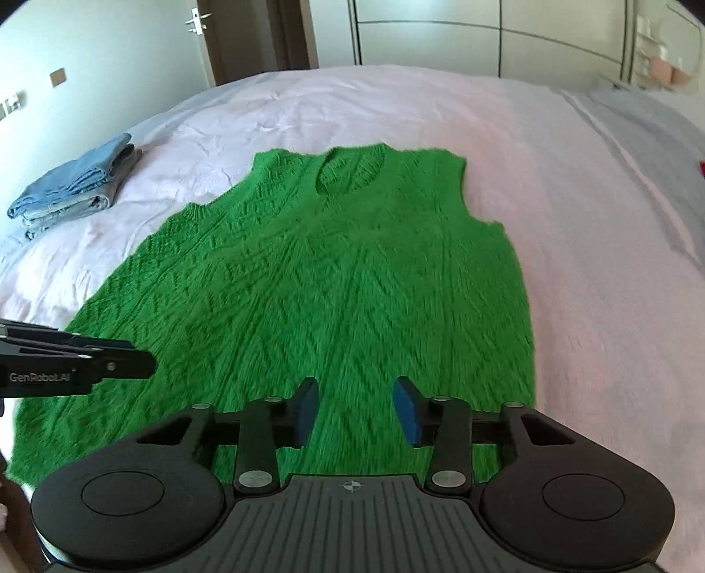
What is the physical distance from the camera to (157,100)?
1.273m

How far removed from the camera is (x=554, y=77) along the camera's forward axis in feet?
3.682

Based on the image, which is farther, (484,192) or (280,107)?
(280,107)

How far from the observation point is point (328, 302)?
0.806 ft

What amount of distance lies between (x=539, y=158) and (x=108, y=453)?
21.53 inches

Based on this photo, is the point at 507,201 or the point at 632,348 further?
the point at 507,201

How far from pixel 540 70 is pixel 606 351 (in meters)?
1.801

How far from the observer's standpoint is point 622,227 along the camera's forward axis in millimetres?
286

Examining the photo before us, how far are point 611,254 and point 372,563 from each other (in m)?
0.359

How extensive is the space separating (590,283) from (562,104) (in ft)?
2.262

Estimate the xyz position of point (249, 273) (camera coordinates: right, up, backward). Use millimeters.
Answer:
(-88, 40, -277)

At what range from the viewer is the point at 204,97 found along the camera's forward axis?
2.897ft

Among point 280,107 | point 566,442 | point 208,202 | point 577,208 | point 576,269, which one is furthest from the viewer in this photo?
point 280,107

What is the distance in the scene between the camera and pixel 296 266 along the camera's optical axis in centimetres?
27.6

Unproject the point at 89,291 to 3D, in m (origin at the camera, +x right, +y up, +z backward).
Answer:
(-0.315, 0.035, -0.307)

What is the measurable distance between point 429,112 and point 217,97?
2.488ft

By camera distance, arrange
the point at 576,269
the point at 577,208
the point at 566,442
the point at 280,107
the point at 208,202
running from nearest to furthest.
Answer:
the point at 566,442 → the point at 576,269 → the point at 577,208 → the point at 208,202 → the point at 280,107

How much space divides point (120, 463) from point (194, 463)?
0.061 ft

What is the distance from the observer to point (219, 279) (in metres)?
0.280

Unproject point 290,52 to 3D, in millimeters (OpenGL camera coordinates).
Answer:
(-500, 2207, -2034)

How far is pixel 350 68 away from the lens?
87.7 centimetres

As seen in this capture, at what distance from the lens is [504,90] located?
633 mm

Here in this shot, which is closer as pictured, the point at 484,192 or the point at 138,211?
the point at 484,192
